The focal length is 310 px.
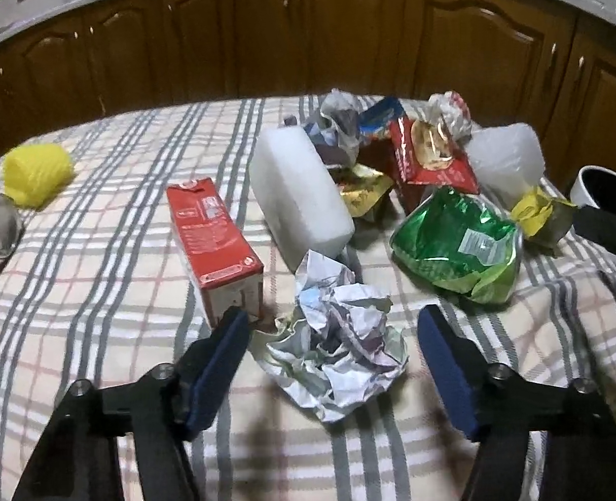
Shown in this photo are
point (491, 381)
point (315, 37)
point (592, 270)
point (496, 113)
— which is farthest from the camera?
point (315, 37)

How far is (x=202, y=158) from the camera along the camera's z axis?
0.293m

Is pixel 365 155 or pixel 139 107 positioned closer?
pixel 365 155

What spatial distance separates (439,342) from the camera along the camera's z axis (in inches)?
3.60

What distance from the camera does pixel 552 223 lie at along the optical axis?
17.7cm

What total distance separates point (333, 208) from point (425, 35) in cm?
78.6

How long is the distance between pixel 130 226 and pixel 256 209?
0.106 metres

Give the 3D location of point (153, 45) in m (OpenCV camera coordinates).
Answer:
(-0.685, -0.856, 1.011)

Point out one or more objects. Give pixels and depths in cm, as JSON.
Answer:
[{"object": "green foil bag", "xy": [458, 247], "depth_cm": 17.8}, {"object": "crumpled paper ball", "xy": [346, 338], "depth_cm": 11.8}, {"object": "red carton", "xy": [212, 237], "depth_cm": 15.5}, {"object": "white foam block", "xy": [300, 196], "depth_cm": 16.4}, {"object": "plaid tablecloth", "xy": [93, 343], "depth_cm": 15.2}]

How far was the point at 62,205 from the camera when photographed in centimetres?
24.3

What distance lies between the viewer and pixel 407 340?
163mm

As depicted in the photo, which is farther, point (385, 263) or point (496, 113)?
point (496, 113)

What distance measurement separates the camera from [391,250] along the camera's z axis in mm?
212

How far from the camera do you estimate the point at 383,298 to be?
12.2 centimetres

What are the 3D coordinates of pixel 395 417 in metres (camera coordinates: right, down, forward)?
(0.041, 0.081, 0.132)

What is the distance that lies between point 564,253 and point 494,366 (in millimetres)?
219

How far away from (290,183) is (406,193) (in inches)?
3.83

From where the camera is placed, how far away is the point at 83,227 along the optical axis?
0.730 feet
